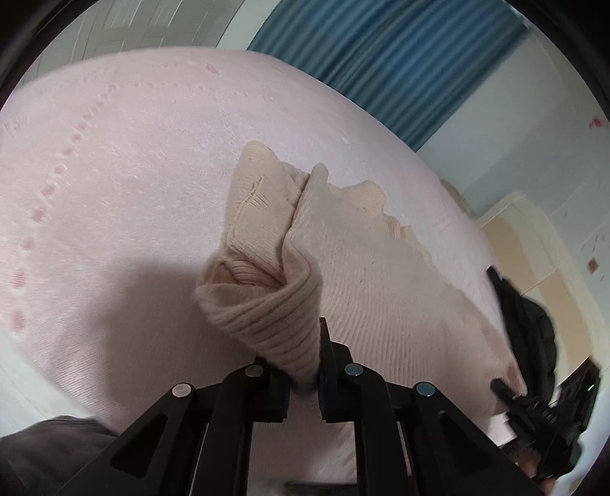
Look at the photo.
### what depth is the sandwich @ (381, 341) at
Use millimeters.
I don't see the sandwich anywhere in the frame.

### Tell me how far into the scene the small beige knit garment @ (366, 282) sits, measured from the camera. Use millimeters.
211 mm

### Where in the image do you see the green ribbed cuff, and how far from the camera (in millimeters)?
I don't see a green ribbed cuff.

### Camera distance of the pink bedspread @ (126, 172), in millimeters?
145 mm

